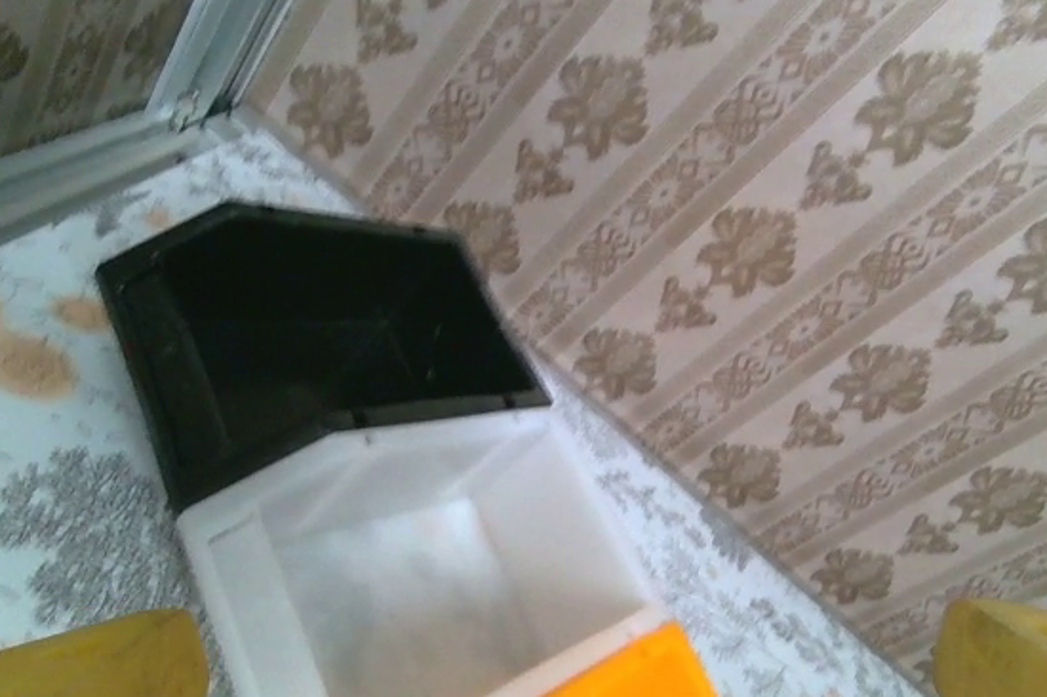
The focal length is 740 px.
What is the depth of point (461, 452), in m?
0.349
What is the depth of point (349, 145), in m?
0.539
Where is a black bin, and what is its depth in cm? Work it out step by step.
Position in the image: (276, 328)
Edge pixels: (131, 376), (476, 278)
Apparent size = √((476 - 131)² + (376 - 278)²) = 359 px
Actual size ≈ 18.1 cm
Distance from the camera = focal length × actual size / apparent size = 740 × 18.1 / 359 = 37.3 cm
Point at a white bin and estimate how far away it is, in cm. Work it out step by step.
Position in the image: (404, 579)
Edge pixels: (233, 677), (593, 486)
Apparent size = √((593 - 233)² + (677 - 486)²) = 408 px
Actual size ≈ 18.1 cm
Distance from the camera = focal length × actual size / apparent size = 740 × 18.1 / 408 = 32.8 cm
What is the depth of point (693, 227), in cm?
51.2
